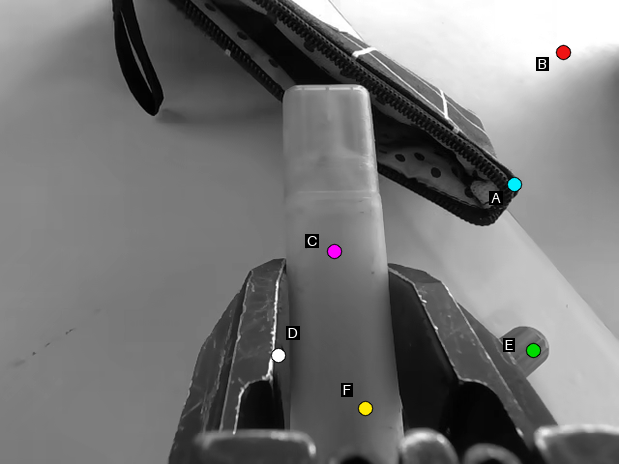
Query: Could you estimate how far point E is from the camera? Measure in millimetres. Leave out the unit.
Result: 157
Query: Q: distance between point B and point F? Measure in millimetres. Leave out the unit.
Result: 332
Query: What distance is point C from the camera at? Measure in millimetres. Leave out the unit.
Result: 86
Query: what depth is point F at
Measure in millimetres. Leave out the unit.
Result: 78
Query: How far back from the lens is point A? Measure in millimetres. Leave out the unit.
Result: 146
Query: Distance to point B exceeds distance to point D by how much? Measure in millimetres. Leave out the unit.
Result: 228
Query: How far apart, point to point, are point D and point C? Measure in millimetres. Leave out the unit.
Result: 31
